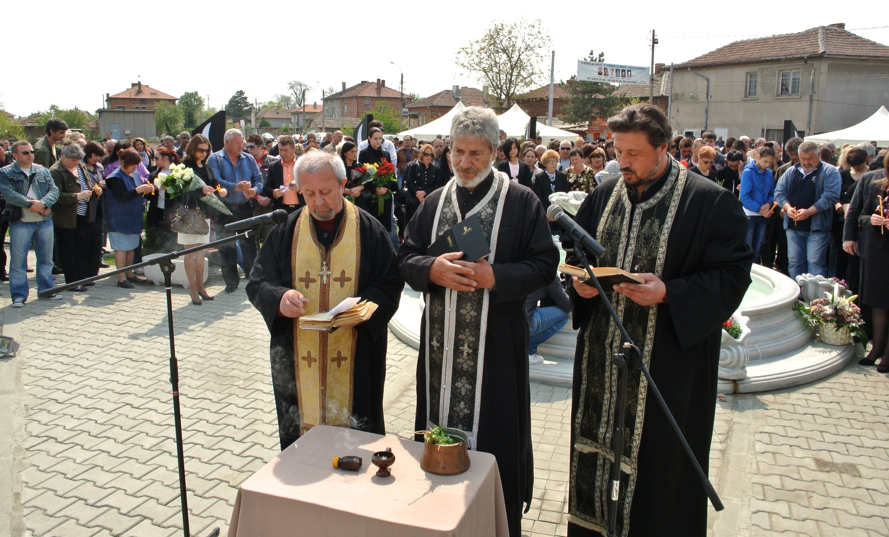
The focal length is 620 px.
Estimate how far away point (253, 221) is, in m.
3.078
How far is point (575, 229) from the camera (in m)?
2.393
